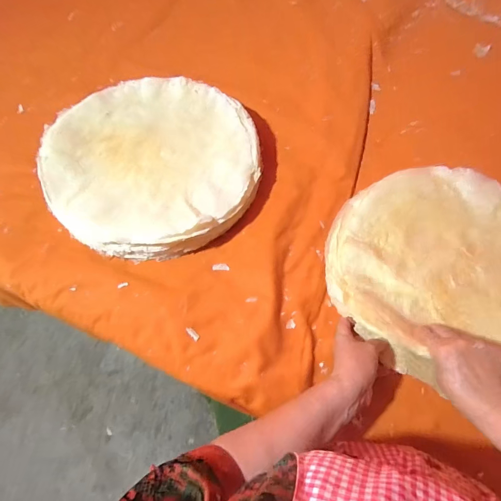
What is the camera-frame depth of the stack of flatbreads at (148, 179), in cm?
60.7
